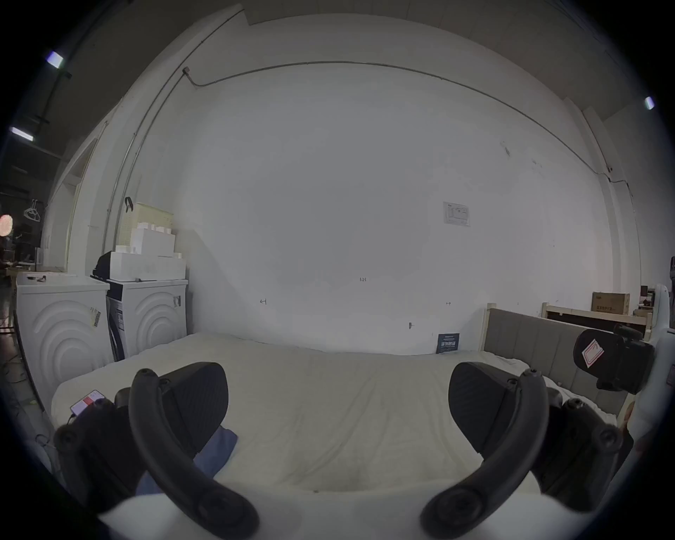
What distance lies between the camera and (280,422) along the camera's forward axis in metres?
0.48

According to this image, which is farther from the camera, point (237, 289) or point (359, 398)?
point (237, 289)

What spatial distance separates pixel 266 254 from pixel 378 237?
0.75 meters

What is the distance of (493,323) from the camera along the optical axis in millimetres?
1055

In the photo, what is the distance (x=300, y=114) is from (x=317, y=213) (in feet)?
3.08

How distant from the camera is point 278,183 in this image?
1.30 m

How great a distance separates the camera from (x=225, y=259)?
129.7 centimetres

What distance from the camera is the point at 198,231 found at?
51.69 inches

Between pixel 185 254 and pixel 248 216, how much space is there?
0.65 m

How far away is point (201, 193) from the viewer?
132.3 centimetres

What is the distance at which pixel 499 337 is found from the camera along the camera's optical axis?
952 mm

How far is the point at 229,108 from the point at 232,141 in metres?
0.53

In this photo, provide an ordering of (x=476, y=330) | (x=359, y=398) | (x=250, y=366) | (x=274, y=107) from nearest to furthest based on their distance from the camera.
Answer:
(x=359, y=398) < (x=250, y=366) < (x=476, y=330) < (x=274, y=107)

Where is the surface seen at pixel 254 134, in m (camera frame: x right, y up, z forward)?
(-0.697, 1.137, 1.325)

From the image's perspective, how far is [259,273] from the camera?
1285mm

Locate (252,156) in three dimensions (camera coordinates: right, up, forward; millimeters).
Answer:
(-671, 901, 1319)

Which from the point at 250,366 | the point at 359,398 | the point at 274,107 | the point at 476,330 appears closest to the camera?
the point at 359,398

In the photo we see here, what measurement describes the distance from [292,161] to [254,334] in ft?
4.15

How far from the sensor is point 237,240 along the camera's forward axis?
1300 millimetres

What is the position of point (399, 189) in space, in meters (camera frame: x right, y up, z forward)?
(0.426, 0.563, 1.271)

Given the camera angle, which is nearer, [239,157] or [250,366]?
[250,366]

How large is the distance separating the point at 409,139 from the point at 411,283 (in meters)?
1.10
